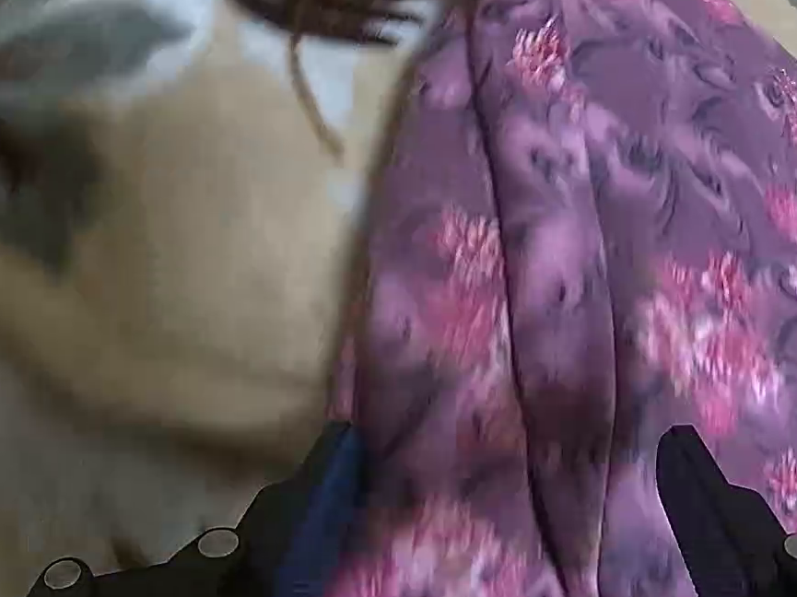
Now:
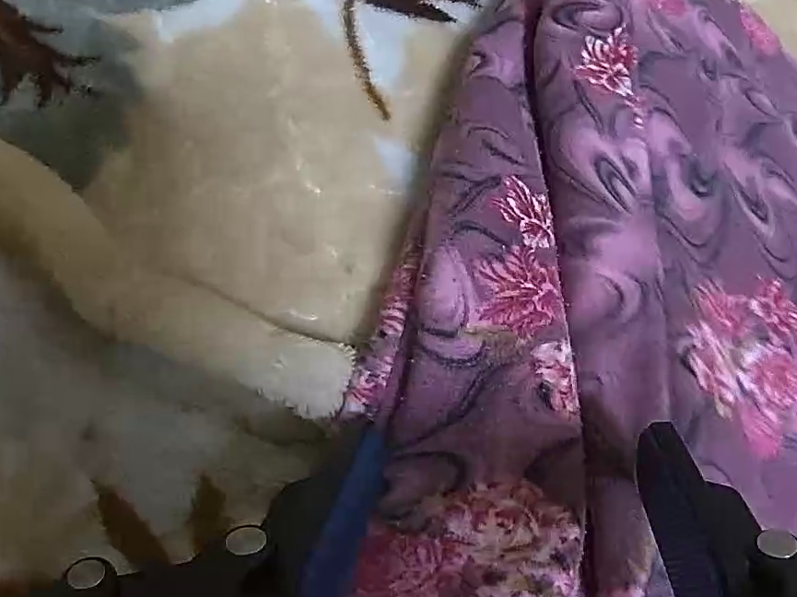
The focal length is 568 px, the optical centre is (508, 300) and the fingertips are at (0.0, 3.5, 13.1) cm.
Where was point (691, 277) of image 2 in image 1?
[640, 256]
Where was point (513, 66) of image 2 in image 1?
[459, 86]
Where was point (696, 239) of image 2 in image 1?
[641, 220]
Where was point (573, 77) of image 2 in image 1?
[505, 75]
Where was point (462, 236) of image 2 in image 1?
[407, 255]
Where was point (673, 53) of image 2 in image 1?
[615, 38]
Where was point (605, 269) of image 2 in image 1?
[546, 261]
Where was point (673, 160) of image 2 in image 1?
[611, 145]
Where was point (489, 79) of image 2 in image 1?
[434, 103]
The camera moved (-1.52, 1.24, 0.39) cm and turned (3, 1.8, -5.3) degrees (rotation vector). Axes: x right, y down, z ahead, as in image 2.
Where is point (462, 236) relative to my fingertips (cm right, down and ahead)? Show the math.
Same point in image 1: (407, 255)
Lens distortion: small
Without the rotation = (407, 255) rotated by (-3, -1.8, 5.3) degrees = (392, 275)
Disparity in x = 392 − 462 = -70 px
Pixels from centre = 392 − 508 = -116 px
Depth = (focal length × move right − pixels from centre × move ahead) ÷ disparity = (568 × (-1.52) − (-116) × 0.39) ÷ (-70) = (-863.36 − (-45.24)) ÷ (-70) = -818.12 ÷ (-70) = 11.7 cm
Right of the camera = (x − centre x) × depth ÷ focal length = (462 − 508) × 11.7 ÷ 568 = -0.9 cm
Down from the camera = (y − centre y) × depth ÷ focal length = (236 − 300) × 11.7 ÷ 568 = -1.3 cm
Offset = (right, down, depth) − fingertips = (-0.9, -1.3, 11.7) − (0.0, 3.5, 13.1) = (-0.9, -4.8, -1.4) cm
Between the fingers? no
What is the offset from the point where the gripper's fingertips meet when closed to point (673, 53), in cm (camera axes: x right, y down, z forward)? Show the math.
Same point in image 1: (615, 38)
Lens distortion: too large to triangulate
Depth by eye ≈ 18.0 cm
Right of the camera ≈ 5.8 cm
Down from the camera ≈ -8.7 cm
Offset = (right, down, depth) − fingertips = (5.8, -8.7, 18.0) − (0.0, 3.5, 13.1) = (5.8, -12.2, 4.9) cm
Between the fingers? no
